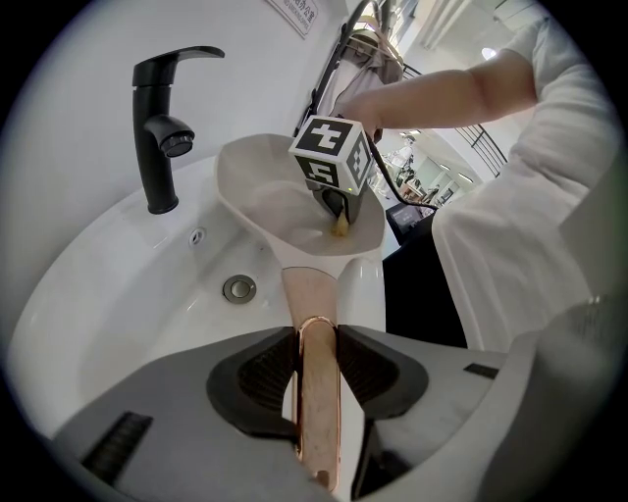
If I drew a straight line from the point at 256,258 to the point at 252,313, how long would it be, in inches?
4 in
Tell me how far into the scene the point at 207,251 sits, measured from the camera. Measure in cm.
20 cm
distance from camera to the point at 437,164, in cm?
341 cm
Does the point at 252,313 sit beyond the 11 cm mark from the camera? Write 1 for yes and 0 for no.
1
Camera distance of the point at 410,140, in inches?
118 in
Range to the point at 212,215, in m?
0.18 m
